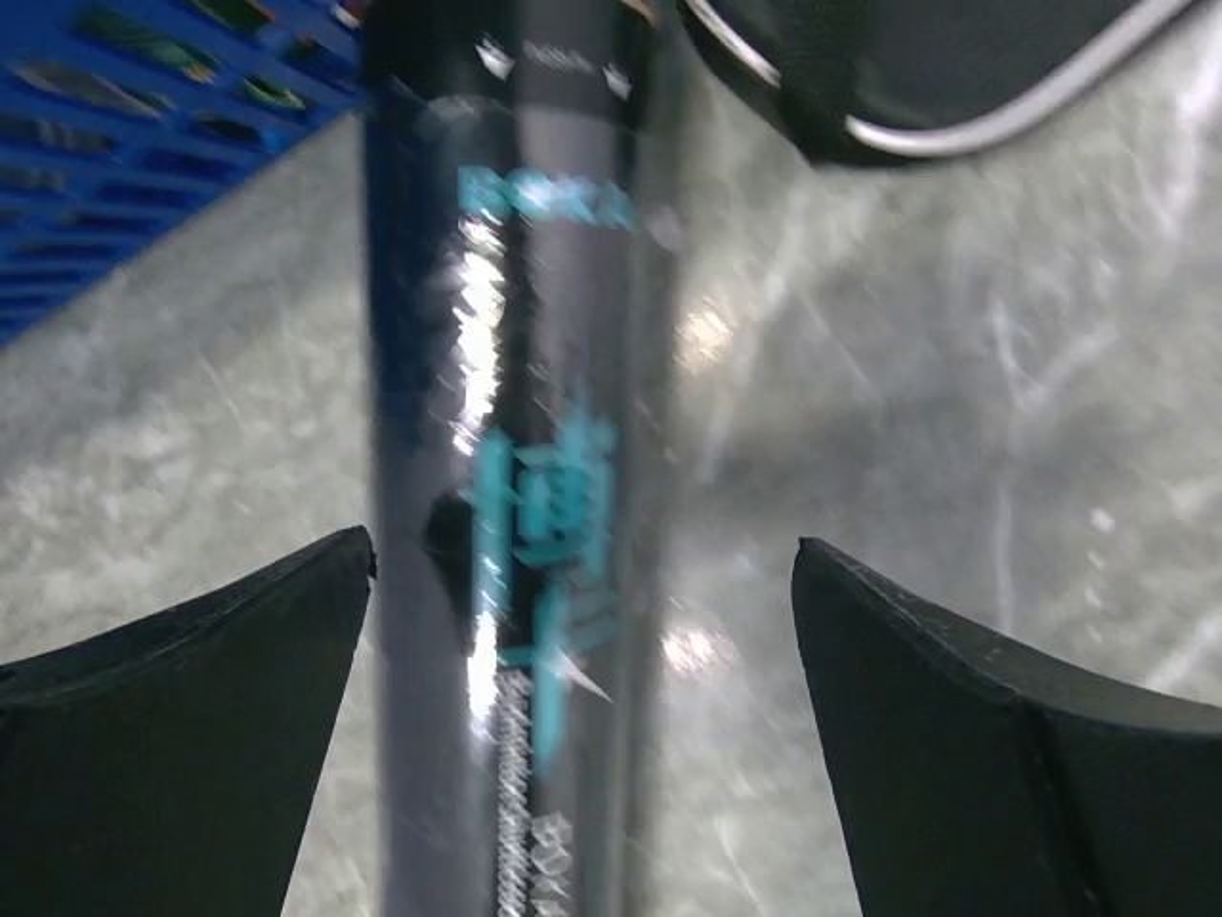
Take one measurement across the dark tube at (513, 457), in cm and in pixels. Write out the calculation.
Physical size ≈ 5.7 cm
Edges: (377, 459), (633, 456)
Size in pixels = sqrt((633 - 377)^2 + (459 - 456)^2) = 256 px
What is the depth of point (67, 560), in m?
0.262
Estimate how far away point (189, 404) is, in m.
0.241
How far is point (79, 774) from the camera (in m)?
0.069
